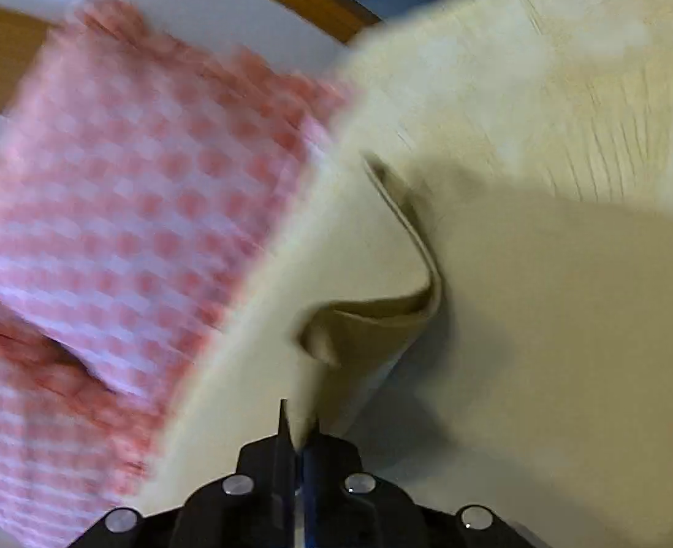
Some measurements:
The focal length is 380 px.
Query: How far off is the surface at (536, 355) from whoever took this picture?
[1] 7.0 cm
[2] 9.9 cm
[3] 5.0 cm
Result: [2]
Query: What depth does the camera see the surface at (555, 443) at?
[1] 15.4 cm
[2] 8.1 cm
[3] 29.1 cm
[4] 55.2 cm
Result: [2]
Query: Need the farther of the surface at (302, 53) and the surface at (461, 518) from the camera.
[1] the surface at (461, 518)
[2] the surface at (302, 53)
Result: [2]
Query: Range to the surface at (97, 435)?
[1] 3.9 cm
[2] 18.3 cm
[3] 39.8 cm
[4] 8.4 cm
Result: [3]
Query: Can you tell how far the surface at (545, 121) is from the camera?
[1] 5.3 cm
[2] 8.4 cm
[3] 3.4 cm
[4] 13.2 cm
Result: [4]
